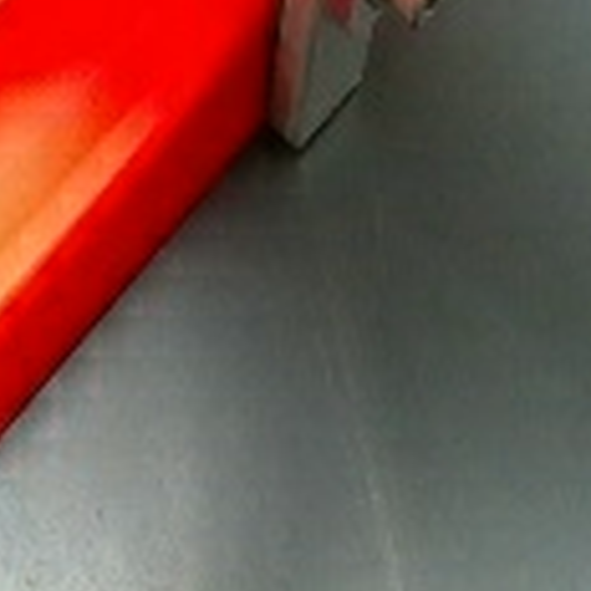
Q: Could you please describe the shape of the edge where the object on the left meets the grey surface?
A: A straight diagonal line
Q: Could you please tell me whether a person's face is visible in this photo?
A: No, there is no face visible in this photo.
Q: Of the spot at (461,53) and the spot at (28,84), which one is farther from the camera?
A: spot at (461,53)
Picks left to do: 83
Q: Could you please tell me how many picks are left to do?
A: There are 83 picks left to do.
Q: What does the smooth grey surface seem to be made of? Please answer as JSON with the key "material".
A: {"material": "metal"}
